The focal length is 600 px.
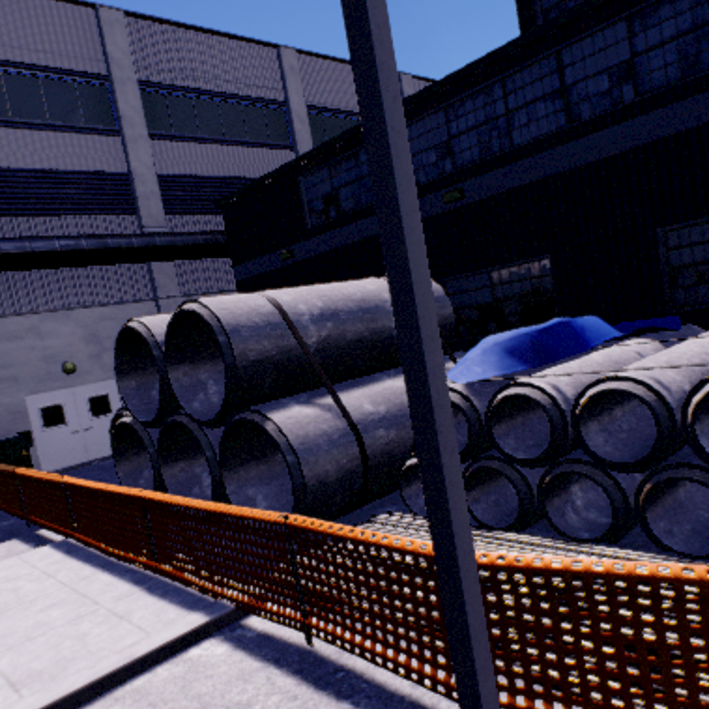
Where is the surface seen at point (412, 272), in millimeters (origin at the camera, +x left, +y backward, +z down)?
(-308, -3393, -444)

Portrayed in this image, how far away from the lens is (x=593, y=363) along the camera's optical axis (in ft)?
26.6

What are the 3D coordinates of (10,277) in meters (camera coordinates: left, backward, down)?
(10.59, -17.79, -2.32)

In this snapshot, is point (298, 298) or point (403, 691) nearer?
point (403, 691)

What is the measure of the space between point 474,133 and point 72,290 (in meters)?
13.3

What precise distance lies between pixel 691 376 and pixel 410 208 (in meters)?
4.84

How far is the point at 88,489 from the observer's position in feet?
28.6

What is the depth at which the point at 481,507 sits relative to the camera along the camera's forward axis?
7947 millimetres

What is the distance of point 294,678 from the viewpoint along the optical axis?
4.93m

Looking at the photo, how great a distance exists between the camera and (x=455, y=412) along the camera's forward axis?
8.77 metres

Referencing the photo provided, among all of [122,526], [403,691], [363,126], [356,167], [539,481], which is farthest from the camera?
[356,167]

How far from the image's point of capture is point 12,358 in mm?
17556

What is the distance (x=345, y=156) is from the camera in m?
16.3

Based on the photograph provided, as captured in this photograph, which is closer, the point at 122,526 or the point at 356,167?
the point at 122,526

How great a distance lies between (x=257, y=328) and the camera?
909 cm

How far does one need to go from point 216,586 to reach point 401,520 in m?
2.57

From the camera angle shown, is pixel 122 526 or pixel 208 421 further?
pixel 208 421

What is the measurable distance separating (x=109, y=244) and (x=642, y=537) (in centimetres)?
1707

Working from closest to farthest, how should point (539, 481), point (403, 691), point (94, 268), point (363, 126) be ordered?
point (363, 126) → point (403, 691) → point (539, 481) → point (94, 268)

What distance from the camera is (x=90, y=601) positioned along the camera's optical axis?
6917 mm

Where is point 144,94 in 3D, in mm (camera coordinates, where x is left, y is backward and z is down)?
(7661, -21871, -9348)

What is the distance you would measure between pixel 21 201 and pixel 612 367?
1779cm

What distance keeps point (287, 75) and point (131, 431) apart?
19.6 m
